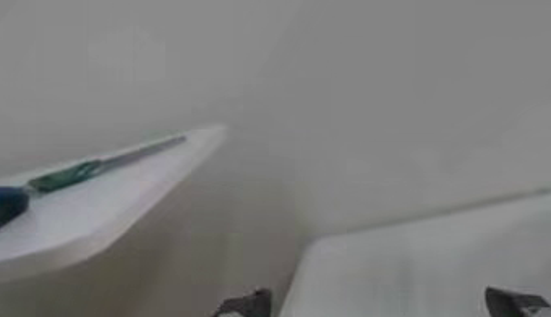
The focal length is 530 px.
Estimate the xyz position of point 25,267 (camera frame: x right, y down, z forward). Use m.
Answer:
(-0.163, 0.073, 0.375)

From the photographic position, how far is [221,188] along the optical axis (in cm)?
78.4

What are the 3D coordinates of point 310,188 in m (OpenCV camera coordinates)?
(0.052, 0.043, 0.758)

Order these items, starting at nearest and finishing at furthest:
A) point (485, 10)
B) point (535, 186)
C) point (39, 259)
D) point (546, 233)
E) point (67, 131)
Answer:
point (39, 259)
point (546, 233)
point (485, 10)
point (535, 186)
point (67, 131)

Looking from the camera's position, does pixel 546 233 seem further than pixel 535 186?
No

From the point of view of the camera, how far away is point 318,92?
0.71 metres

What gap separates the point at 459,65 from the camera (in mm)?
662

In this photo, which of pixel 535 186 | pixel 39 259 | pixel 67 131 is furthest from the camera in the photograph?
pixel 67 131

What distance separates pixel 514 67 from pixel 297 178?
1.075 feet

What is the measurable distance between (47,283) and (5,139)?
0.24 metres

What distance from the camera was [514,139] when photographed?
67.7cm

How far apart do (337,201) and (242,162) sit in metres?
0.15

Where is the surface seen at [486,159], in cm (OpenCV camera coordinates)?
(28.8, 0.1, 69.2)

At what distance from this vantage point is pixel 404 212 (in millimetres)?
741

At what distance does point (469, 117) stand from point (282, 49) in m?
0.26

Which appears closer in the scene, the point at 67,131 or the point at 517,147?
the point at 517,147

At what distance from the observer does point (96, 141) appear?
31.18 inches

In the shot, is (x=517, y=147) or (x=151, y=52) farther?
(x=151, y=52)

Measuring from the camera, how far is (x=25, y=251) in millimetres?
382

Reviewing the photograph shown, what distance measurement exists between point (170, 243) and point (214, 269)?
0.08 m

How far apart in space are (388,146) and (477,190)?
140 mm

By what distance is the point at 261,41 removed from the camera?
0.70 metres

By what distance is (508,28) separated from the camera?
2.087 ft
